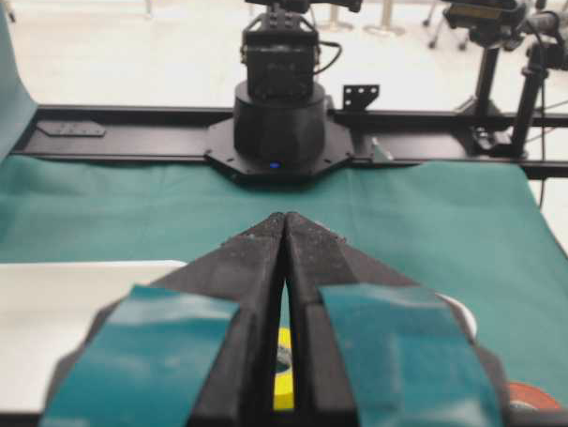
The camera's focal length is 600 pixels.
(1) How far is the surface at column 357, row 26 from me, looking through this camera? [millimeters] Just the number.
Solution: 3802
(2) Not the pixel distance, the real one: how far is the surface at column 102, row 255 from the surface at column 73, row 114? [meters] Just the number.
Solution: 0.860
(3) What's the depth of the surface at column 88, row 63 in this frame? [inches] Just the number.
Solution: 127.0
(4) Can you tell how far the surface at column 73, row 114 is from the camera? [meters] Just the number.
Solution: 0.919
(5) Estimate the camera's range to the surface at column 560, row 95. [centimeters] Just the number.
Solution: 286.4
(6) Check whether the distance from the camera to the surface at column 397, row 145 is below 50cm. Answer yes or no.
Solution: no
